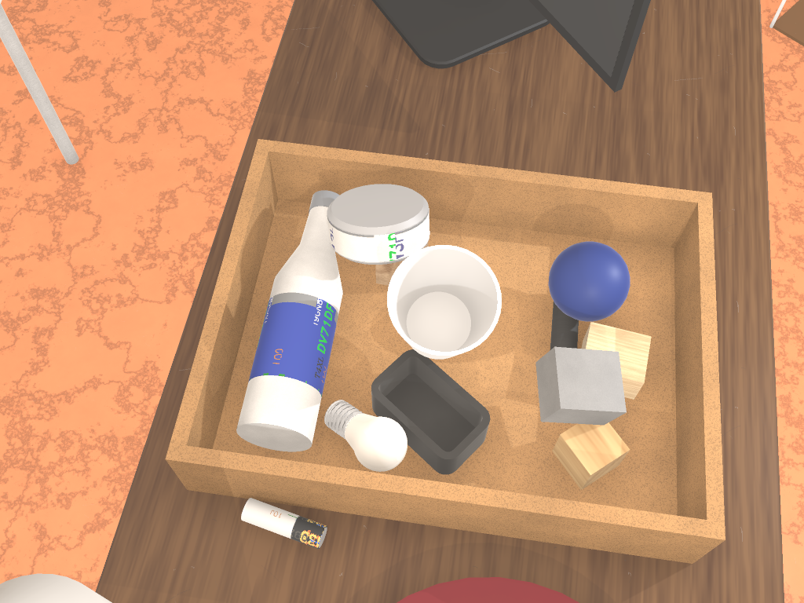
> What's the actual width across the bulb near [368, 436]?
0.033 m
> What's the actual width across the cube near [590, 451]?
0.049 m
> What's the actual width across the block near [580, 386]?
0.063 m
